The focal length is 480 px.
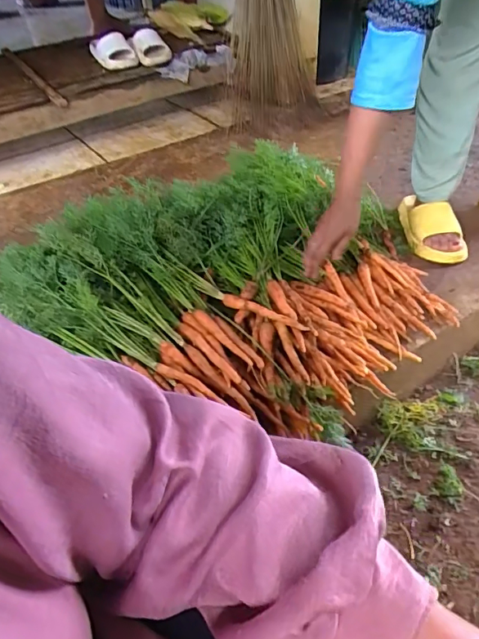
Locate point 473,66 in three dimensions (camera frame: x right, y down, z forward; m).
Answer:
(0.445, -0.480, 0.913)

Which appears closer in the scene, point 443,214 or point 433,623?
point 433,623

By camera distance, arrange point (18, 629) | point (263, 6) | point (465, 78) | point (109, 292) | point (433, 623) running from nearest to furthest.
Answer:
1. point (18, 629)
2. point (433, 623)
3. point (109, 292)
4. point (465, 78)
5. point (263, 6)

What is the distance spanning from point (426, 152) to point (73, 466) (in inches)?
40.91

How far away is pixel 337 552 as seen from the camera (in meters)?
0.27

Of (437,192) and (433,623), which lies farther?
(437,192)

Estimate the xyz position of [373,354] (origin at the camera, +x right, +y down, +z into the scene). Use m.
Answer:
(0.224, 0.058, 0.806)

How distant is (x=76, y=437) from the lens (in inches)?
10.34

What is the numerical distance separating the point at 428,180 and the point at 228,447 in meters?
0.92

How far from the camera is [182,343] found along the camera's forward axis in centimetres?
75.1

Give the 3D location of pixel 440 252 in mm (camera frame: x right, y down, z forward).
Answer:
(439, -148, 1053)

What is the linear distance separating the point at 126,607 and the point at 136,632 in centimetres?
4.5

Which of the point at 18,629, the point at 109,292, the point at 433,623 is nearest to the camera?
the point at 18,629

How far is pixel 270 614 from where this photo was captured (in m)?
0.28

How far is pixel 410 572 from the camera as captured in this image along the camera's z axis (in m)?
0.30

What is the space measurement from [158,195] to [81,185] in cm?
45.8

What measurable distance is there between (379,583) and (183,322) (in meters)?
0.56

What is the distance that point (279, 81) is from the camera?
64.07 inches

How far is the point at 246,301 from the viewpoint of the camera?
0.78m

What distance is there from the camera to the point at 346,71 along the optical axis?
5.717 feet

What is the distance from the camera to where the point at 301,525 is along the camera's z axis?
12.54 inches

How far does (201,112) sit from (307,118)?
1.197 feet
